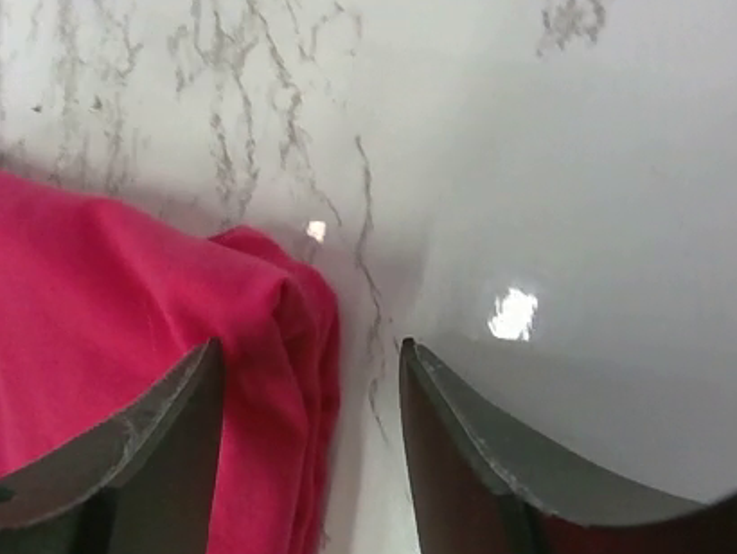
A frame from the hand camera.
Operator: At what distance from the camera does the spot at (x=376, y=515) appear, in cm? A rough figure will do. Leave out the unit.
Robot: 16
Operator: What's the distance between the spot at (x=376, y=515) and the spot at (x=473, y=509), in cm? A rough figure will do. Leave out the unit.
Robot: 8
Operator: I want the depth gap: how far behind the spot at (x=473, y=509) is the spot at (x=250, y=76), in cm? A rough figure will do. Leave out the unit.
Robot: 10
